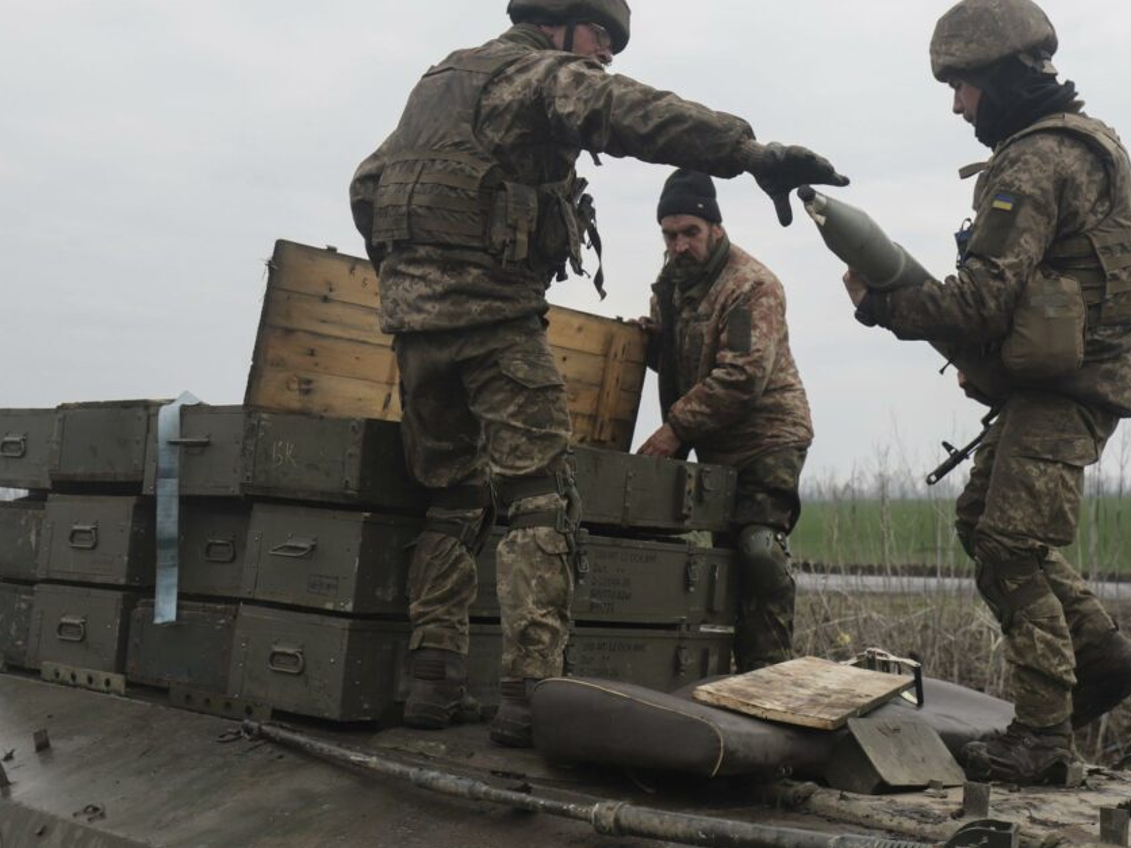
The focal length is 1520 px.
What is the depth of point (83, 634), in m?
4.67
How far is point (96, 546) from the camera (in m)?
4.66
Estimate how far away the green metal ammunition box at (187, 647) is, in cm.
438.3
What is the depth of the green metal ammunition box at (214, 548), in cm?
437.9
